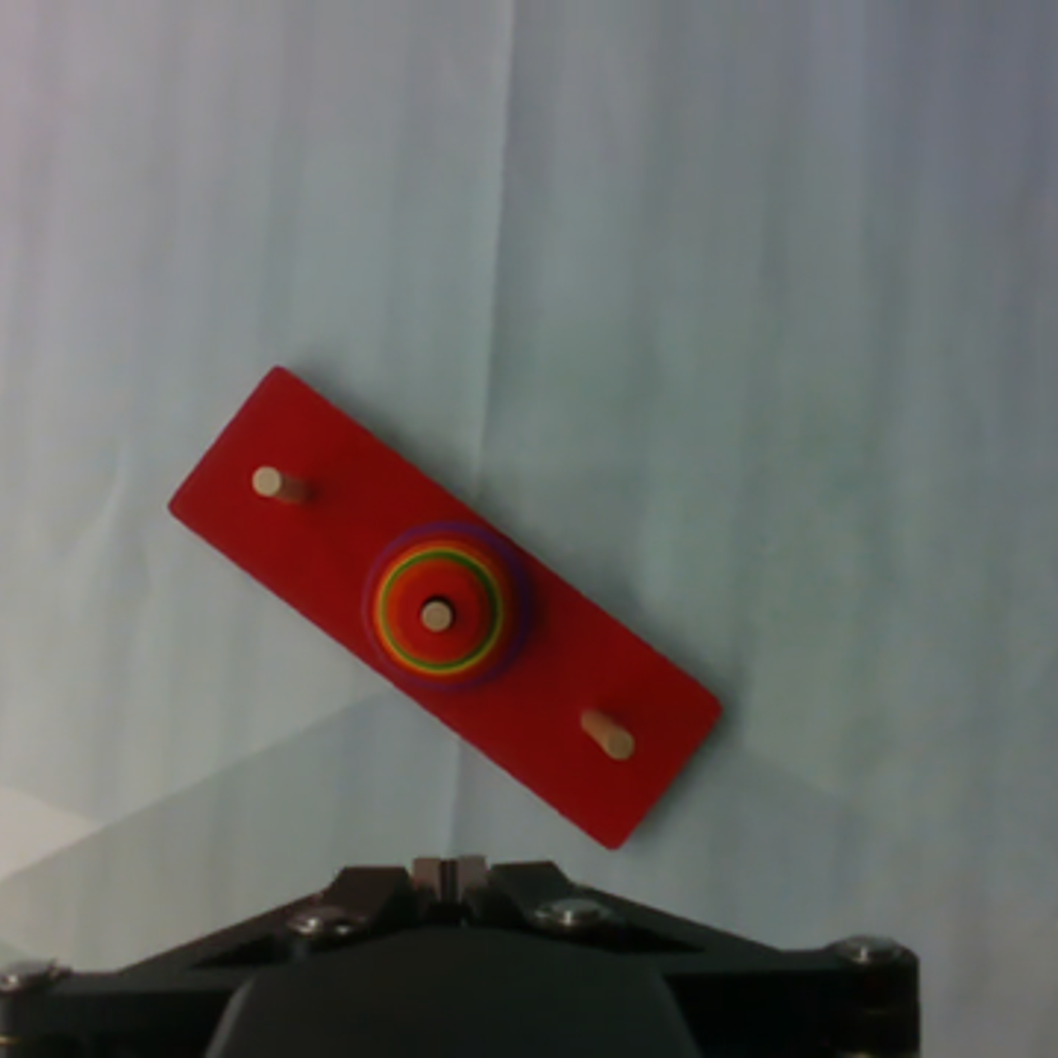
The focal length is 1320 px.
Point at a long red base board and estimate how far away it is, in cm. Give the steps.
Pixel: (310, 545)
Opposite edges: (222, 437), (671, 779)
Apparent size = sqrt((671 - 222)^2 + (779 - 437)^2) = 564 px
True size ≈ 17.7 cm
Depth = focal length * true size / apparent size = 1320 * 17.7 / 564 = 41.4 cm
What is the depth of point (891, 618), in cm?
42.6
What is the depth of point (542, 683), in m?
0.42
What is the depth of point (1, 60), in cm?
42.9
